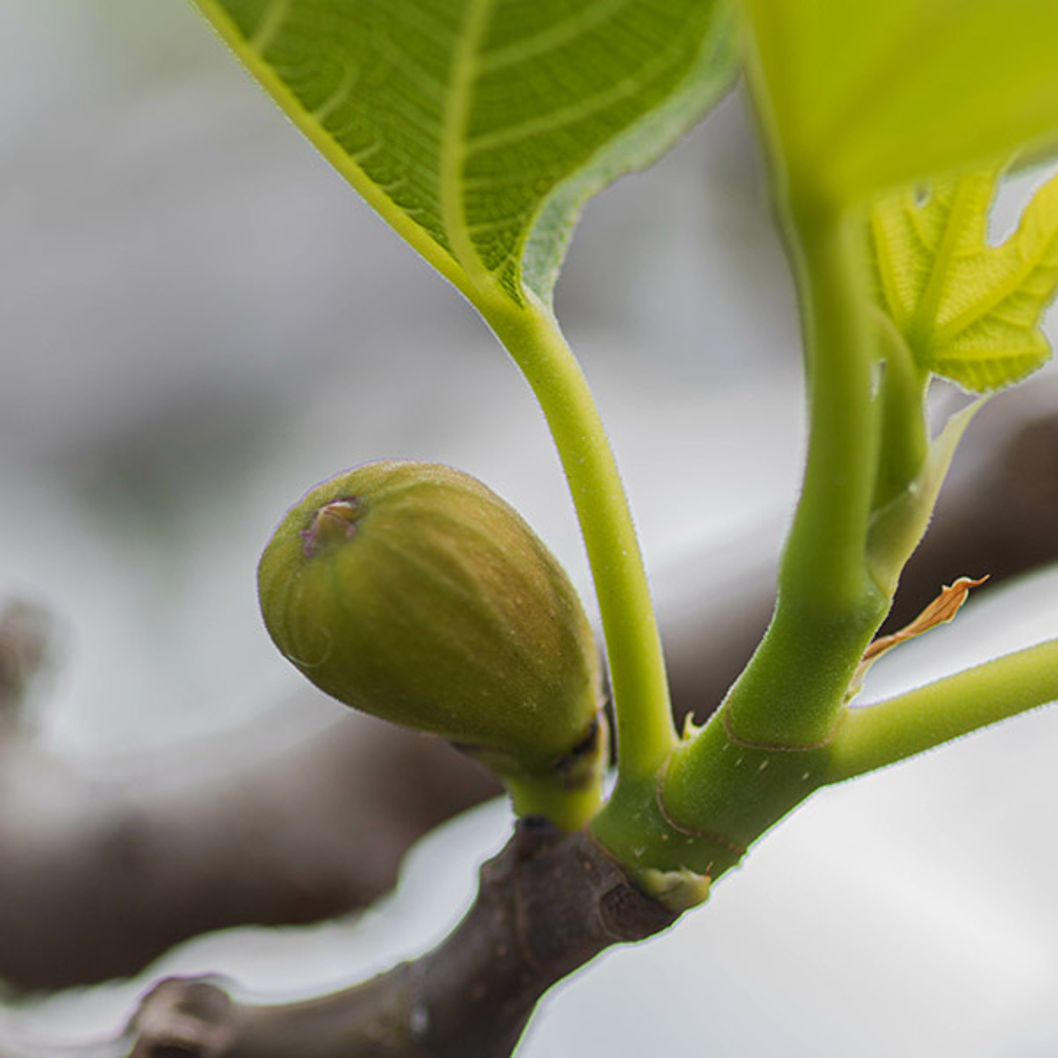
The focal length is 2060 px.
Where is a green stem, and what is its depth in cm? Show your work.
Position in the image: (822, 514)
Edge pixels: (796, 746), (843, 223)
Span in pixels = sqrt((843 - 796)^2 + (746 - 223)^2) = 525 px
True span ≈ 3.4 cm
Depth = focal length * true span / span in pixels = 2060 * 3.4 / 525 = 13.3 cm
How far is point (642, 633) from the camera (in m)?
0.155
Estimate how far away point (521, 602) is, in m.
0.158
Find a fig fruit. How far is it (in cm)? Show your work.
Position in the image: (441, 623)
Edge pixels: (300, 503), (603, 764)
Span in pixels = sqrt((603 - 300)^2 + (764 - 503)^2) = 400 px
True span ≈ 3.0 cm
Depth = focal length * true span / span in pixels = 2060 * 3.0 / 400 = 15.4 cm
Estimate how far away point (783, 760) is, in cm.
15.0
